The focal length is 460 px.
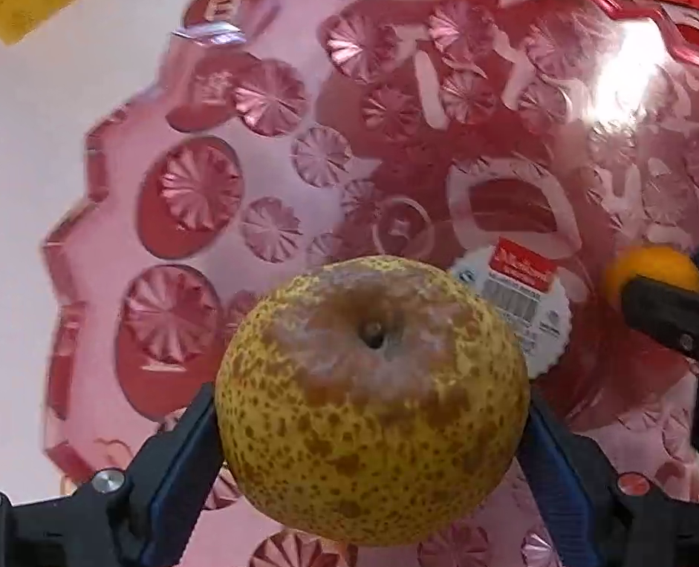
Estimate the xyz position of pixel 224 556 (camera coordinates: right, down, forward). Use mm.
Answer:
(-46, 100, 142)

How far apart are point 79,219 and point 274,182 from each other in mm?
70

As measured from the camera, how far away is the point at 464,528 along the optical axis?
5.65 inches

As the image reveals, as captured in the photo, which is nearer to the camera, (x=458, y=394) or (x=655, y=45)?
(x=458, y=394)

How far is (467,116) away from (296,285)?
0.406ft

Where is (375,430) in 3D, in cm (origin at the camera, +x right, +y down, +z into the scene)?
(0.4, 2.5, 7.4)

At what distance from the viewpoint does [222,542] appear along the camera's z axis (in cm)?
14.3

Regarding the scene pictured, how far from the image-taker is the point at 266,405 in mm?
80

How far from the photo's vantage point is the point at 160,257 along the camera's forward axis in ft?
0.425

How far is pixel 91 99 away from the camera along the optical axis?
218mm

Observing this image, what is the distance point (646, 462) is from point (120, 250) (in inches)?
8.09

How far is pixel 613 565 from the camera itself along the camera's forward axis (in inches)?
2.18

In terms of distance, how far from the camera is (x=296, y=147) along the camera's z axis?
0.162m

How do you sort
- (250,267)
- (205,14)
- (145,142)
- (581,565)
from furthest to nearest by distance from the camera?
(205,14)
(250,267)
(145,142)
(581,565)

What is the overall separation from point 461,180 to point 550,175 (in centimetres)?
4.2

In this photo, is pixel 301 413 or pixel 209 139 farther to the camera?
pixel 209 139

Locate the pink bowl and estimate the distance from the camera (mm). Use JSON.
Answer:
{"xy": [131, 185], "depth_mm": 125}

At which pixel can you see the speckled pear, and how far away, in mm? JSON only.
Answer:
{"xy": [368, 402], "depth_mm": 76}

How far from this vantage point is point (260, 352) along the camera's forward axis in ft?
0.282
